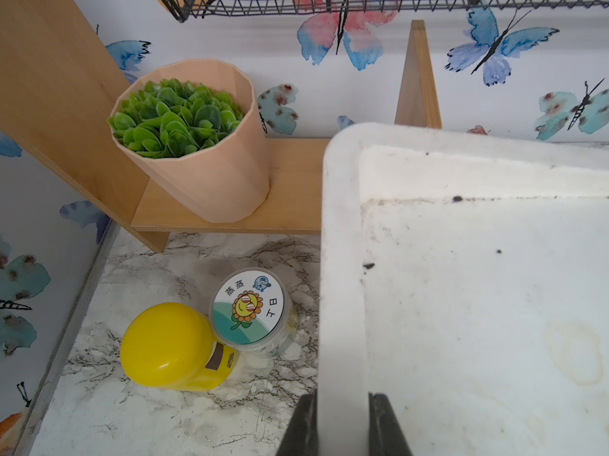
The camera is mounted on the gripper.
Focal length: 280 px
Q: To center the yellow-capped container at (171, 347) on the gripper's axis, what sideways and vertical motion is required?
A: left: 14.9cm / down: 9.7cm
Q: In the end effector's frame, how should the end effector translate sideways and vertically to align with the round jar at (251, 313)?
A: left: 9.0cm / down: 9.7cm
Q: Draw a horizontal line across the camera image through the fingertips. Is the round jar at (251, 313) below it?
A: no
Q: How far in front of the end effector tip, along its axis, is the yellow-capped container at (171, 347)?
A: approx. 12.0cm
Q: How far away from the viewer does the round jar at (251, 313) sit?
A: approx. 28.5cm
